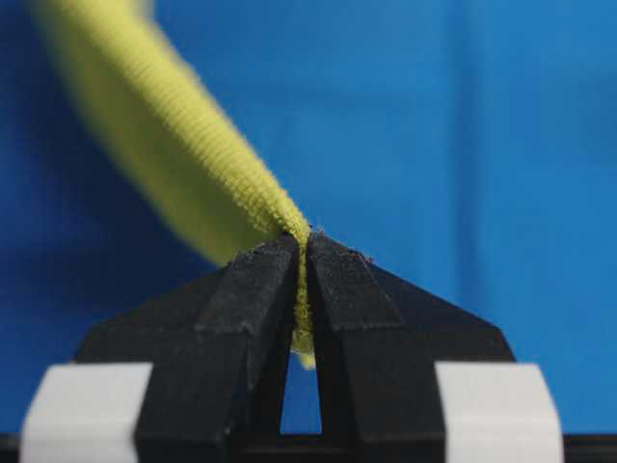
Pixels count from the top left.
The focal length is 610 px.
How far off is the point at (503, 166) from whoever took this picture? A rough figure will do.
Approximately 30 centimeters.

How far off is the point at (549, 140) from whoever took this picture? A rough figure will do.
Approximately 31 centimeters.

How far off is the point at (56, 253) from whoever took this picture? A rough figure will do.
Approximately 27 centimeters.

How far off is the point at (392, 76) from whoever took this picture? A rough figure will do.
Approximately 32 centimeters.

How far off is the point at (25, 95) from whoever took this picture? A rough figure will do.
Approximately 29 centimeters.

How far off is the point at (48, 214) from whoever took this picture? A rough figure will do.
Approximately 28 centimeters.

